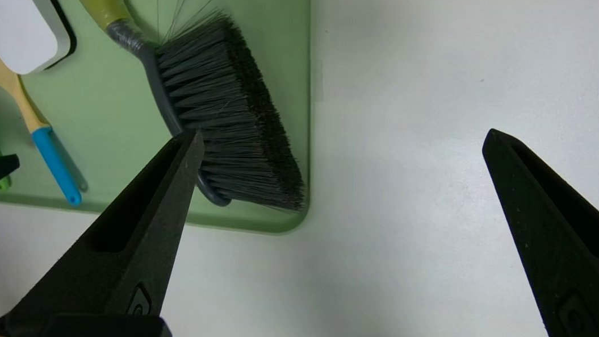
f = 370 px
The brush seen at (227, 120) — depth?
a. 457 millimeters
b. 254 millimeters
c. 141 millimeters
b.

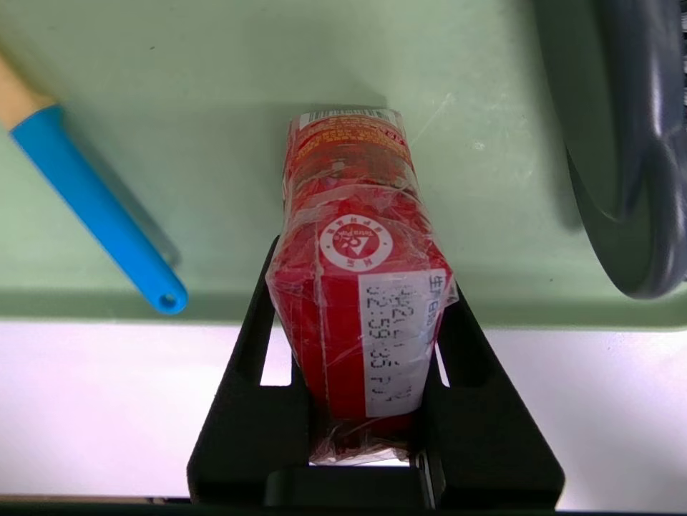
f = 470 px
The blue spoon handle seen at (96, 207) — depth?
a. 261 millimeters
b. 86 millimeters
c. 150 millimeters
c.

